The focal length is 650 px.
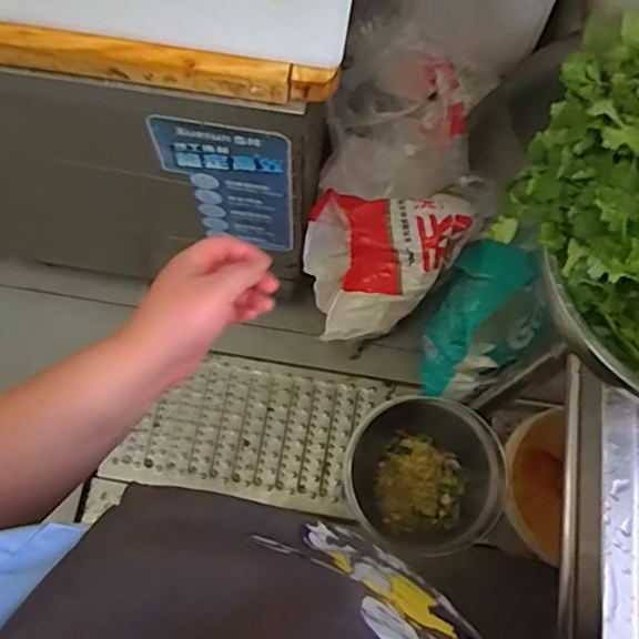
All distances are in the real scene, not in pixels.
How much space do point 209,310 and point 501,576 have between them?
0.96 metres

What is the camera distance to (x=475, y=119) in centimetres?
113.0

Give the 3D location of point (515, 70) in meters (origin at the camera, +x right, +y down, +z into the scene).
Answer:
(0.338, -0.429, 1.126)

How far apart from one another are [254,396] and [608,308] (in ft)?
2.91

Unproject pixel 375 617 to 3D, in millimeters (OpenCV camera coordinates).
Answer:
(24, 129, 282)

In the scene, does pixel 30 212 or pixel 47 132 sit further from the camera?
pixel 30 212

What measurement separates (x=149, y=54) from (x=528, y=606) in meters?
1.06

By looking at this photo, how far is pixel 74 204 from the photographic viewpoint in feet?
3.87

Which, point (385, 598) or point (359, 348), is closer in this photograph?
point (385, 598)

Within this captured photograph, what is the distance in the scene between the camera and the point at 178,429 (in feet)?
4.34

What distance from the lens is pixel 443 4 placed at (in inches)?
42.37

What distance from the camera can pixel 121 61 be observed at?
0.64 m

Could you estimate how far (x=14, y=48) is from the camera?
2.092 feet

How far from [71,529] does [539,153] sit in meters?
0.43

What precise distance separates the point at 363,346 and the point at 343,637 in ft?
3.63

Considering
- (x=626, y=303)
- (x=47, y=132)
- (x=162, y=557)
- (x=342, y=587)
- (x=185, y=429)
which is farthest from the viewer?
(x=185, y=429)

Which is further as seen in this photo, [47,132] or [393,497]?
[393,497]

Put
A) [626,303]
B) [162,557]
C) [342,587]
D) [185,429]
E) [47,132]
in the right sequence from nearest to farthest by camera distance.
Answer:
[162,557] → [342,587] → [626,303] → [47,132] → [185,429]

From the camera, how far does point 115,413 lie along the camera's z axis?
434 mm

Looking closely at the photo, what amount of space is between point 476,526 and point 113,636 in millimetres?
877

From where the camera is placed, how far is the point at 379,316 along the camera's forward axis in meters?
1.05

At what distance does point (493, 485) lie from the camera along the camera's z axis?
104.3 cm

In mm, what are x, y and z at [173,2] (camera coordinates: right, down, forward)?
(-142, -309, 637)
